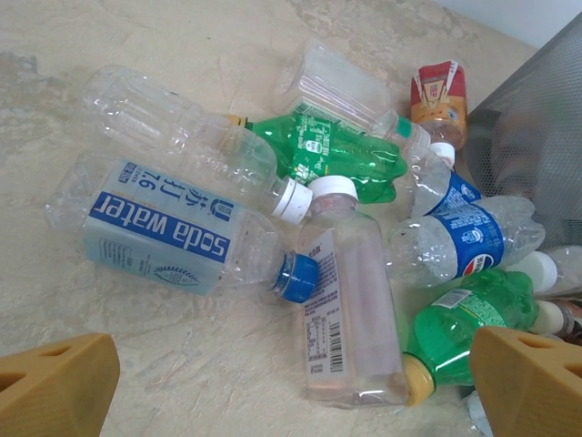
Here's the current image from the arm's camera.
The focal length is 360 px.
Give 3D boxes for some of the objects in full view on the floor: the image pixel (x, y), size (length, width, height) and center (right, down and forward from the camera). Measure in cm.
- soda water bottle: [135, 218]; [15.6, 5.2, 5.7]; [-6.1, 2.0, 22.5] cm

